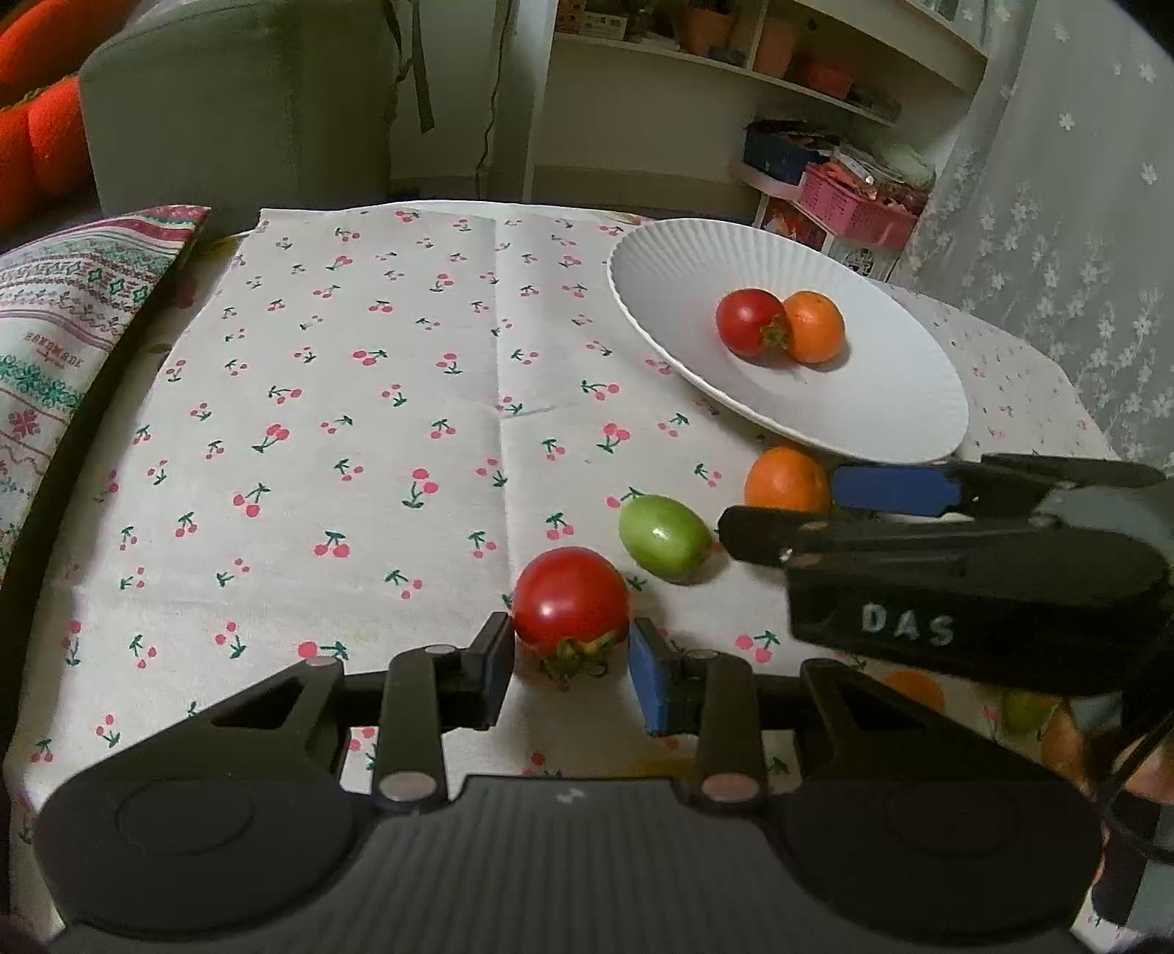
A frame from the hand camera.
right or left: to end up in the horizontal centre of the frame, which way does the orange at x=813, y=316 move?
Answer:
left
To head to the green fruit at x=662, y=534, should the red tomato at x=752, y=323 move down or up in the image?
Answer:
down
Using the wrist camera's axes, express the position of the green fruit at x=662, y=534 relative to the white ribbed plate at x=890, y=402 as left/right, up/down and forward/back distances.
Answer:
left: 14.4 centimetres; down: 6.5 centimetres; back: 7.4 centimetres
